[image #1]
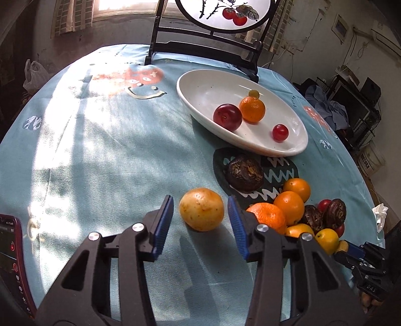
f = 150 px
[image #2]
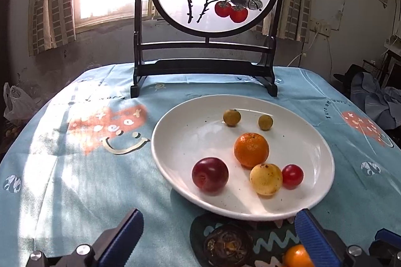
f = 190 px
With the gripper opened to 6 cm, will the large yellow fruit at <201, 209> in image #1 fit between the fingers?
yes
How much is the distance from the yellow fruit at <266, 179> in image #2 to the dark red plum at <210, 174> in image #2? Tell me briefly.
roughly 6.0 cm
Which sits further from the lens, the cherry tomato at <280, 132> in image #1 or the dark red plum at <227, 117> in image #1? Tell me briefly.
I think the cherry tomato.
